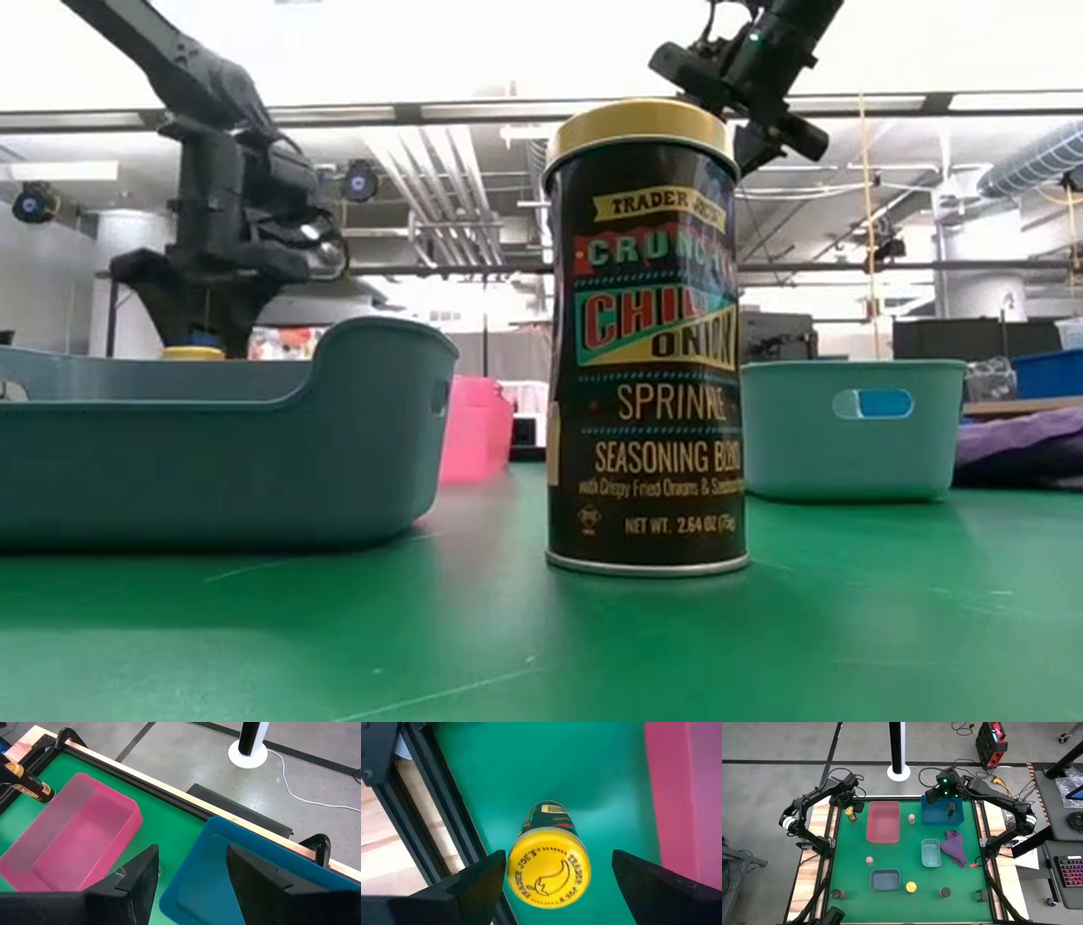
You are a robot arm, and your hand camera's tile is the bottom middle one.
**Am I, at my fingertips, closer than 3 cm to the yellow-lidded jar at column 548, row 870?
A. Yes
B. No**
A

